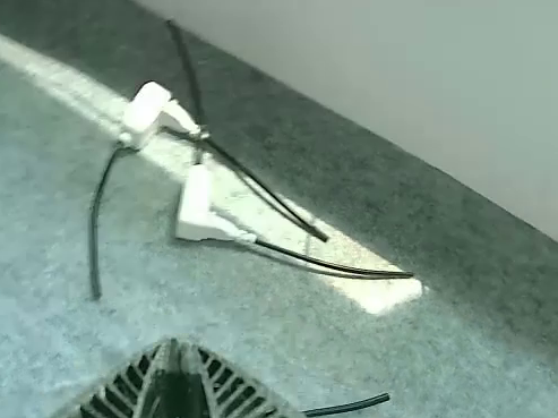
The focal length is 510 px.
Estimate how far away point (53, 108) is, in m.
0.424
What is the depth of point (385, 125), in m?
0.431
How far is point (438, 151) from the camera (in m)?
0.422
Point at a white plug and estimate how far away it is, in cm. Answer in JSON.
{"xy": [153, 110], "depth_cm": 40.0}
